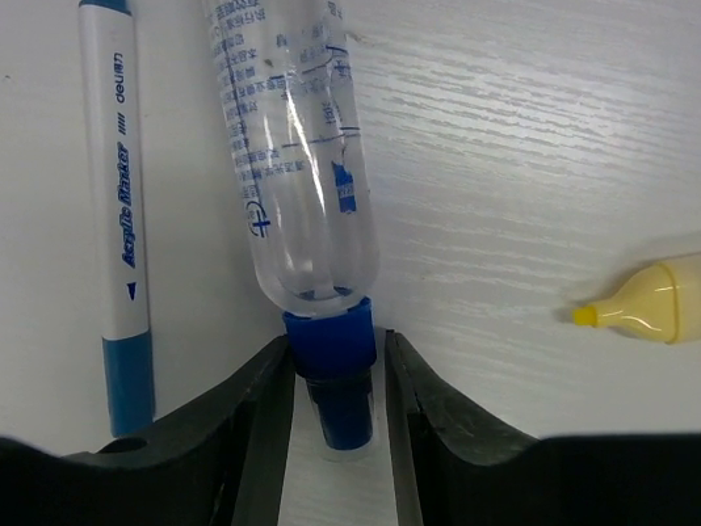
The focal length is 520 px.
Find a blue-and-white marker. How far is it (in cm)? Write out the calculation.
Position in the image: (120, 223)
Edge pixels: (94, 209), (140, 206)
Size in the image = sqrt((140 - 94)^2 + (209 - 206)^2) = 46 px
Actual size ≈ 1.2 cm
Depth = focal length * actual size / size in the image = 520 * 1.2 / 46 = 13.6 cm
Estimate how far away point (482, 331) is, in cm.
15.1
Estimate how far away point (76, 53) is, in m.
0.138
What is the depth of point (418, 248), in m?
0.146
